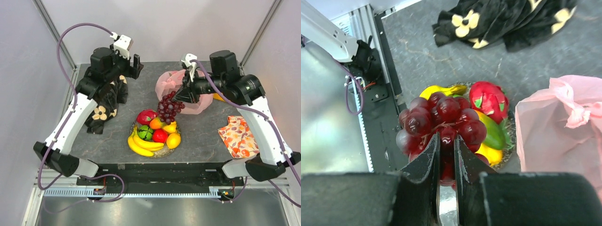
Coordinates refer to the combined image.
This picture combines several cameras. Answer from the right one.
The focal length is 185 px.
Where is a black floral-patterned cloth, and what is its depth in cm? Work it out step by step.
Location: (508, 21)
Opposite edges: (432, 25), (564, 25)
Size in the image = 564 - 432 = 132 px
Physical size ≈ 41.6 cm
Distance = focal length × physical size / size in the image = 185 × 41.6 / 132 = 58.3 cm
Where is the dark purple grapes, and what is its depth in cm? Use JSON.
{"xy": [438, 123], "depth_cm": 15.7}
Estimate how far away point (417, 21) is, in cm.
66.3
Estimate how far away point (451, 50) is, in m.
0.608
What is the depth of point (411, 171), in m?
0.078
